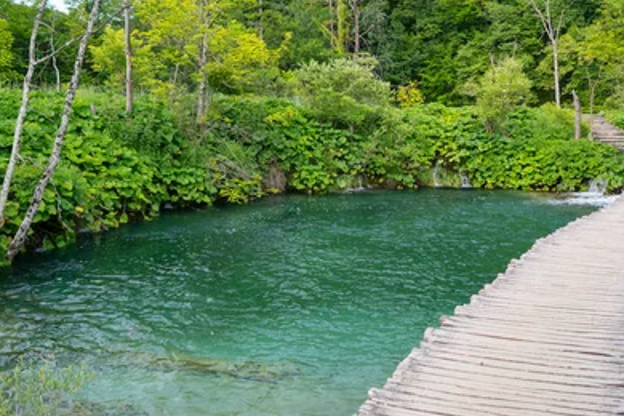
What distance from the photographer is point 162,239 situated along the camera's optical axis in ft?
41.5

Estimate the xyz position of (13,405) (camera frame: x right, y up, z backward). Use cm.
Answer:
(-268, -178, -554)

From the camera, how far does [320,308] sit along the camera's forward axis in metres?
8.31

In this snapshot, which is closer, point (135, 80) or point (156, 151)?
point (156, 151)

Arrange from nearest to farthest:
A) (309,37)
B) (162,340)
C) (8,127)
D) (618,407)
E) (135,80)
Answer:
1. (618,407)
2. (162,340)
3. (8,127)
4. (135,80)
5. (309,37)

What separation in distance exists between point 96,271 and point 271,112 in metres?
9.86

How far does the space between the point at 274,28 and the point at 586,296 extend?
25.6 meters

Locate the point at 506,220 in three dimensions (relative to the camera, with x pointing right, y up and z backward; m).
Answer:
(4.83, -0.30, -13.97)

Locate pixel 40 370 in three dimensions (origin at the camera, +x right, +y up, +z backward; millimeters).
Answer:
(-2487, -1495, -5630)

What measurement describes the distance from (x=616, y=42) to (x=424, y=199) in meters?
7.30

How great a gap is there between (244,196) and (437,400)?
1348 cm

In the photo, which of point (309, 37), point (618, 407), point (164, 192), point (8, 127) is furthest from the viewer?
point (309, 37)

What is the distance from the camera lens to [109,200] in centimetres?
1349

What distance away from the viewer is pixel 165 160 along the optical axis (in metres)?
15.8

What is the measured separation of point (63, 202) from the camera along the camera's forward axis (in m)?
11.6

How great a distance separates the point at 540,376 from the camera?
4.67m

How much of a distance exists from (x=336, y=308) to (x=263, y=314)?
1.04m

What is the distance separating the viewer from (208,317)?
8.07 m

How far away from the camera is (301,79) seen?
20.0m

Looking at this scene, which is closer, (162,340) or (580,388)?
(580,388)

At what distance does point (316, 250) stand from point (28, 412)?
6765 mm

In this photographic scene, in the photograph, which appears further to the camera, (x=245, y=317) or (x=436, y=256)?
(x=436, y=256)

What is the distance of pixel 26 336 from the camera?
7335 millimetres
